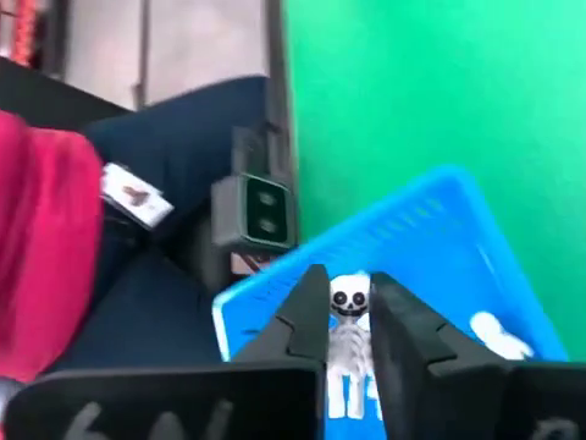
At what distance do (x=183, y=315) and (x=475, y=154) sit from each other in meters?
0.465

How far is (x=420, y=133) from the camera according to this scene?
0.786ft

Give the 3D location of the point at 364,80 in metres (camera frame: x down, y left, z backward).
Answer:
(-0.096, -0.049, -0.272)

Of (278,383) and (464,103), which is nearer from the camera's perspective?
(278,383)

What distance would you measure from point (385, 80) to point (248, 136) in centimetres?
10.1

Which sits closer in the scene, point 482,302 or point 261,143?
point 482,302

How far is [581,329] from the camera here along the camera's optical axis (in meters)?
0.175

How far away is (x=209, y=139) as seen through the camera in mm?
588

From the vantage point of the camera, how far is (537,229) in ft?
0.628

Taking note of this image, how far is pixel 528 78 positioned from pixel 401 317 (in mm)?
193

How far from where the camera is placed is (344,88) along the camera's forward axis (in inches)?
11.09

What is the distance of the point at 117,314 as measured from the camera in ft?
1.774

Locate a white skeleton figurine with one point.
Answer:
(348, 336)

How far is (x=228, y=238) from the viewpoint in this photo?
0.240 meters

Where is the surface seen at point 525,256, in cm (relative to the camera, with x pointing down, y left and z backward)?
(1.8, -11.7, -19.3)

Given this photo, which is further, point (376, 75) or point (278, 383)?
point (376, 75)

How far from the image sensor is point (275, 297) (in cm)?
23.3

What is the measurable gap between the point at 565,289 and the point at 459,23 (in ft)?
0.536
